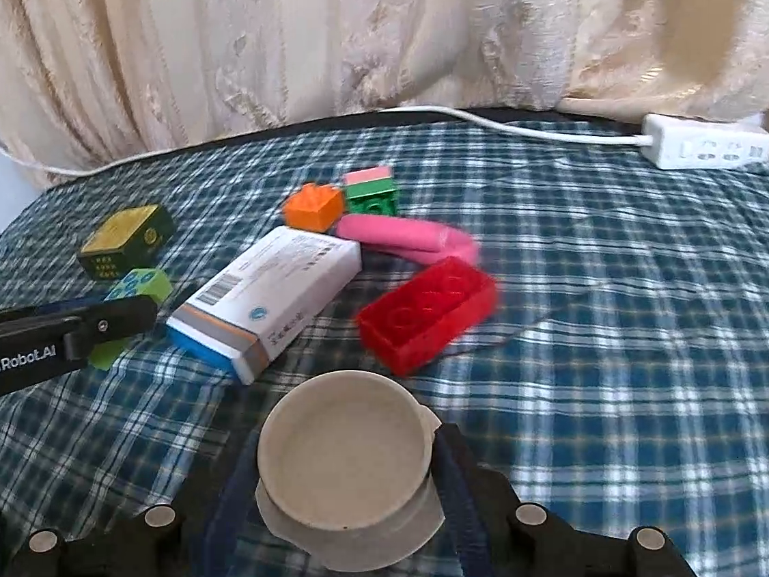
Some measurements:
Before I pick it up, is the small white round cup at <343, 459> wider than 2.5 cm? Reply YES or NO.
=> YES
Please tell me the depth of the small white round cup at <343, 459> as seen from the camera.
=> 4.4 in
